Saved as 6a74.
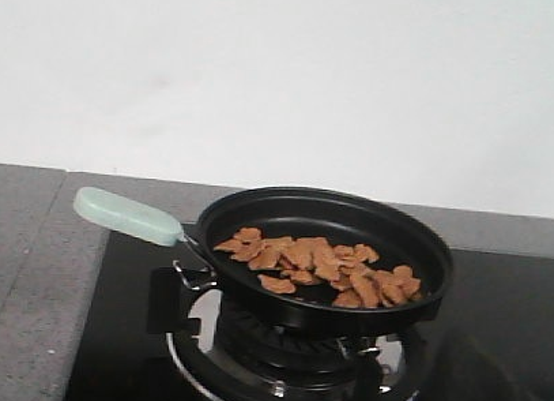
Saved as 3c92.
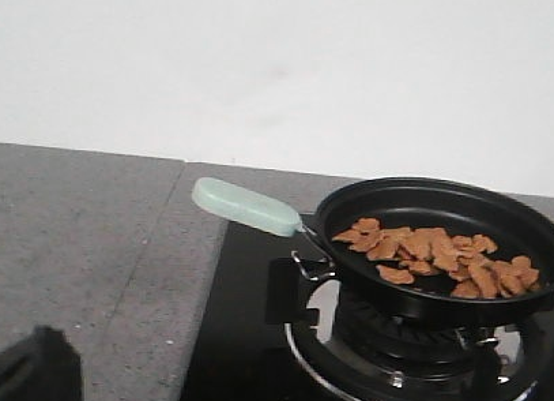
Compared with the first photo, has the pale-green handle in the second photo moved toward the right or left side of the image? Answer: right
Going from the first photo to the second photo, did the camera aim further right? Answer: no
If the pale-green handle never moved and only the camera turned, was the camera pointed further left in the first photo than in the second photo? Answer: no
